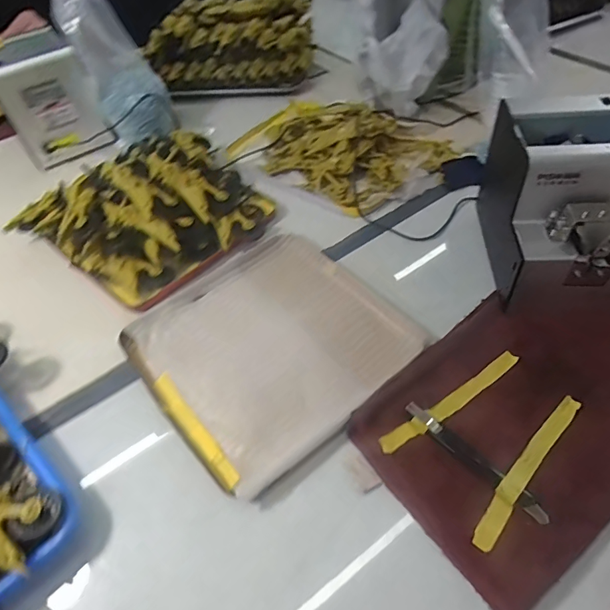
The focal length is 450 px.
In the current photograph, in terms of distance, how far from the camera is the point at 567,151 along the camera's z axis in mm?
396

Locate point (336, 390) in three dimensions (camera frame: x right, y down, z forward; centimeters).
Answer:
(3.1, 8.2, 42.1)

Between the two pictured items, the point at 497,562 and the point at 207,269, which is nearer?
the point at 497,562

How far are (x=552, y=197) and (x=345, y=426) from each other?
0.288 m

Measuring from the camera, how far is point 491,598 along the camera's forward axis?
30.3 cm

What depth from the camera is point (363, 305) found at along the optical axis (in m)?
0.491

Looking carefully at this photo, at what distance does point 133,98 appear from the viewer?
68.9 cm

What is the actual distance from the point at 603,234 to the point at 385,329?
0.717ft

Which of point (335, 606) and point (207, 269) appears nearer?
point (335, 606)

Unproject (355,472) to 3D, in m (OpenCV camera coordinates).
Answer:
(0.044, 0.144, 0.373)

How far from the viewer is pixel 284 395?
1.393ft

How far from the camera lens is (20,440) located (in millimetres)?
401

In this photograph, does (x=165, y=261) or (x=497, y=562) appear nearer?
(x=497, y=562)

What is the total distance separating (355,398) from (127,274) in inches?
12.22

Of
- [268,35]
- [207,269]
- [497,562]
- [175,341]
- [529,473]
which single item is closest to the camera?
[497,562]

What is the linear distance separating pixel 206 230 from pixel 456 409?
0.352 metres

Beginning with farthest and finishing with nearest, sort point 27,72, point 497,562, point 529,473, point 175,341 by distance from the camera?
point 27,72 > point 175,341 > point 529,473 > point 497,562

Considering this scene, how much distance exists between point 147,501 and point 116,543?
0.037 metres

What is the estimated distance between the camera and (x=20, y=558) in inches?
12.91

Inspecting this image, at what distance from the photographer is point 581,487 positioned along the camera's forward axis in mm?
341

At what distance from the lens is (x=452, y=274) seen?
19.86 inches

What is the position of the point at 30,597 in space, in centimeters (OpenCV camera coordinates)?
(-20.8, 22.4, 34.0)

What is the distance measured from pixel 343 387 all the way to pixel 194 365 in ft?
0.513
